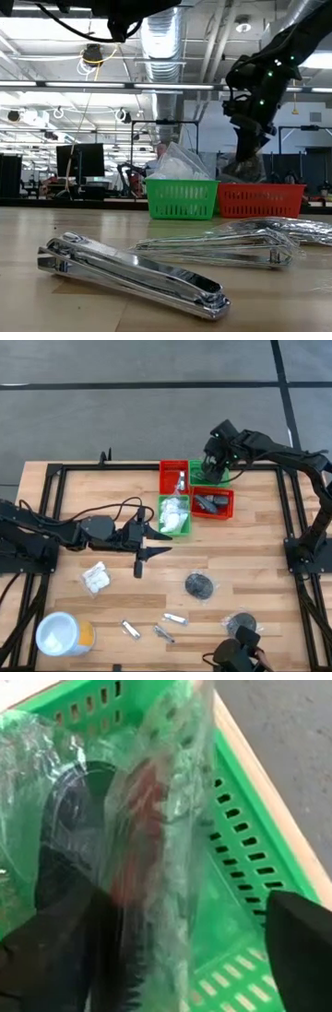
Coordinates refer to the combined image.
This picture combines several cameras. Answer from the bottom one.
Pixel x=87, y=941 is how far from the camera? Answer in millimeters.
93 mm.
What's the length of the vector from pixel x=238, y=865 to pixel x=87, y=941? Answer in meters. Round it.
0.13 m.
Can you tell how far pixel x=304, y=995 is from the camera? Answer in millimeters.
89 mm.
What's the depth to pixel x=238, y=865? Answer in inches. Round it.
8 in.
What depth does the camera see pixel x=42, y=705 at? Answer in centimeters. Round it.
16 cm.
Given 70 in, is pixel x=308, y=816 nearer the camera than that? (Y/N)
Y.
